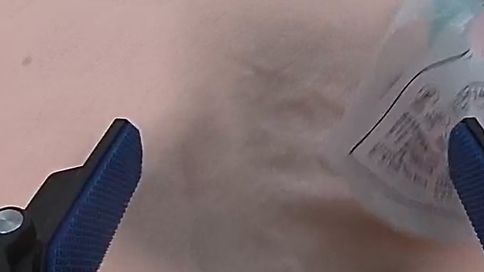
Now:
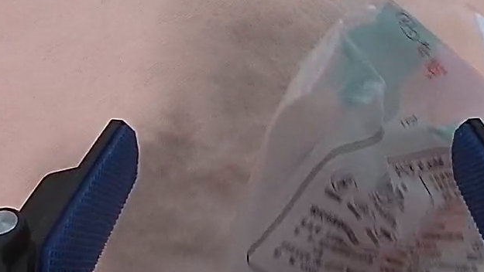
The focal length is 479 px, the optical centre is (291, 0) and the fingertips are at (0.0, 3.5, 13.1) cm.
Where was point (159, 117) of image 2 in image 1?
[254, 56]
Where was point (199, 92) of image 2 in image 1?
[286, 38]
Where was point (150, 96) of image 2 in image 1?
[247, 40]
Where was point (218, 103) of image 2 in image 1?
[302, 47]
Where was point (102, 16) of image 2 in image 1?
out of view
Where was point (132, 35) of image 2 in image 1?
out of view
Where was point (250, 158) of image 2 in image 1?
[331, 89]
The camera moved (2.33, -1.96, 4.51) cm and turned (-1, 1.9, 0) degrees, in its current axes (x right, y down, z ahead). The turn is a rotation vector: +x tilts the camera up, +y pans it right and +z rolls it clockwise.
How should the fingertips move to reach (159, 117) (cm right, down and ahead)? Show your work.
In image 1: (254, 56)
Lens distortion: too large to triangulate
Depth by eye ≈ 15.6 cm
Right of the camera ≈ -4.5 cm
Down from the camera ≈ 4.0 cm
Offset = (right, down, depth) − fingertips = (-4.5, 4.0, 15.6) − (0.0, 3.5, 13.1) = (-4.5, 0.5, 2.5) cm
Between the fingers? no
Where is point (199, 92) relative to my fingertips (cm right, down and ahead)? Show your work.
In image 1: (286, 38)
Lens distortion: small
With the camera's turn undone = (286, 38) rotated by (1, -1.9, 0) degrees = (270, 30)
Disparity in x = 270 − 199 = 71 px
Pixels from centre = 270 − 291 = -21 px
Depth = (focal length × move right − pixels from centre × move ahead) / disparity = (479 × 2.33 − (-21) × 4.51) / 71 = (1116.07 − (-94.71)) / 71 = 1210.78 / 71 = 17.1 cm
Right of the camera ≈ -3.4 cm
Down from the camera ≈ 3.4 cm
Offset = (right, down, depth) − fingertips = (-3.4, 3.4, 17.1) − (0.0, 3.5, 13.1) = (-3.4, -0.1, 4.0) cm
Between the fingers? no
